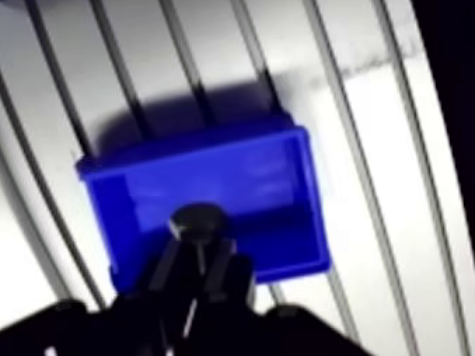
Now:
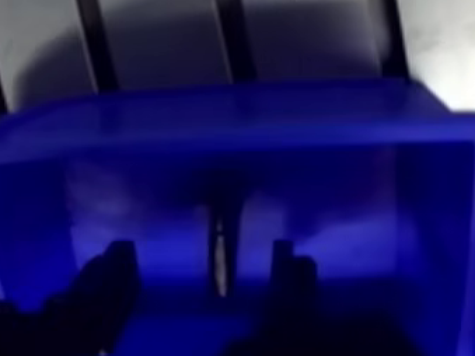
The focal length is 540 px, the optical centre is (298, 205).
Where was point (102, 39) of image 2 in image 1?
[141, 113]
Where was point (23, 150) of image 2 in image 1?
[138, 162]
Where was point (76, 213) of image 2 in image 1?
[135, 198]
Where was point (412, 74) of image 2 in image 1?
[284, 111]
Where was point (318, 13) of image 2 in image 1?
[238, 89]
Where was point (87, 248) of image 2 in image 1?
[141, 216]
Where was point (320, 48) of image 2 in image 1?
[241, 105]
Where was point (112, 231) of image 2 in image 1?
[154, 204]
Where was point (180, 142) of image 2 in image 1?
[198, 150]
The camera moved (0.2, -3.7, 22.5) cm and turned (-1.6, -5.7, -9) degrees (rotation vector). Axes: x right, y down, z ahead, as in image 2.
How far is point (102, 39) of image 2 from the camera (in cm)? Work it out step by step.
In image 1: (141, 113)
Lens distortion: too large to triangulate
Depth by eye ≈ 18.0 cm
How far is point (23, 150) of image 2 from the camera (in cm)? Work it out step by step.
In image 1: (138, 162)
Lens distortion: too large to triangulate
Depth by eye ≈ 11.3 cm
